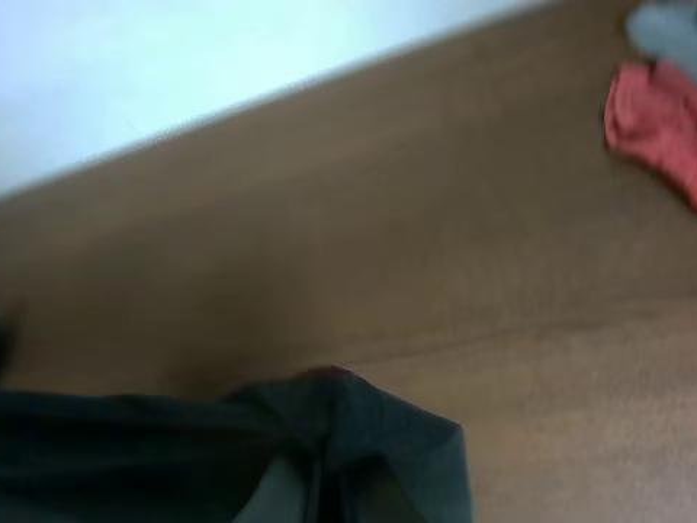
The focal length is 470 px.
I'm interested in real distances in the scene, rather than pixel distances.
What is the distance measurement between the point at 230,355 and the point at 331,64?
0.407 m

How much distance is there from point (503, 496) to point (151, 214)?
53.0cm

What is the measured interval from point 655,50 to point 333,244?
0.405m

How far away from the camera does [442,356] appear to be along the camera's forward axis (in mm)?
446

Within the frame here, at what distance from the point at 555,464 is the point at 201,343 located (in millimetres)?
366

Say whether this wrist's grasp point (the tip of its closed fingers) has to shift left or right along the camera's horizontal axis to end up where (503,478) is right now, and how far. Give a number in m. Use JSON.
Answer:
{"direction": "right", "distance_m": 0.131}

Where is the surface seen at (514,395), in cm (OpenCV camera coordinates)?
(14.4, 11.7, 41.6)

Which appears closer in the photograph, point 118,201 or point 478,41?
point 478,41

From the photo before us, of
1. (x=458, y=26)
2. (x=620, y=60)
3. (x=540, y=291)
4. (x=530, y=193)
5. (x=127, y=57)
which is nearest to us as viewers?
(x=540, y=291)

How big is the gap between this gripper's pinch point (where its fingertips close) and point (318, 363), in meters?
0.388

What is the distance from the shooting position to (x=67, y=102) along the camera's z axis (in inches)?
24.12

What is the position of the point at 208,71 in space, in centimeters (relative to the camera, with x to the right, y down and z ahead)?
(-18.6, -25.1, 61.3)

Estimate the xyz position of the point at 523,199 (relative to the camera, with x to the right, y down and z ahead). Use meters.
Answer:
(0.180, -0.064, 0.494)

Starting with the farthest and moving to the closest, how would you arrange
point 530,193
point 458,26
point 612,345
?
point 458,26 > point 530,193 > point 612,345

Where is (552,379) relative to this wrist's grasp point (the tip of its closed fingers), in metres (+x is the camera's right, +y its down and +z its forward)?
(0.180, 0.067, 0.318)

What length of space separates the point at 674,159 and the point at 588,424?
0.259 m

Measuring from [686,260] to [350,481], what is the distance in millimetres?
470

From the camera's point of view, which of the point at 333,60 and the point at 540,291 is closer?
the point at 540,291

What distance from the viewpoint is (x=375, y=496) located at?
60mm

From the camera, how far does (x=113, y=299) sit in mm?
584

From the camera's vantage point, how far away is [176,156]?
0.667 meters

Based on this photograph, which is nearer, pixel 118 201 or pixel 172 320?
pixel 172 320

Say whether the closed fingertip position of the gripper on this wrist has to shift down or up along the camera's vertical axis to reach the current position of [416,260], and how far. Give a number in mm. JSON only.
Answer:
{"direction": "up", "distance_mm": 35}

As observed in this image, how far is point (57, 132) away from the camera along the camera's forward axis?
2.140 feet

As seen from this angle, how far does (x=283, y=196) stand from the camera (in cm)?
58.1

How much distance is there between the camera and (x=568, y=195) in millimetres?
483

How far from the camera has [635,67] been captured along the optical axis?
523 mm
